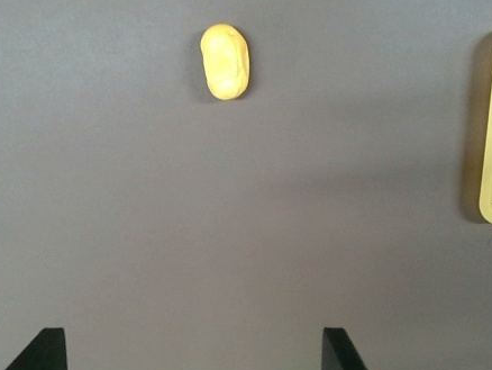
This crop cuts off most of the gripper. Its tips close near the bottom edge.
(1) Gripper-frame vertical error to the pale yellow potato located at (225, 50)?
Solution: up 198 mm
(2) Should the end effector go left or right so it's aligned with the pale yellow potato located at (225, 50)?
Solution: right
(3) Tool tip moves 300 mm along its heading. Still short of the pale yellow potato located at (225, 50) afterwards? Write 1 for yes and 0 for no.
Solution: 1
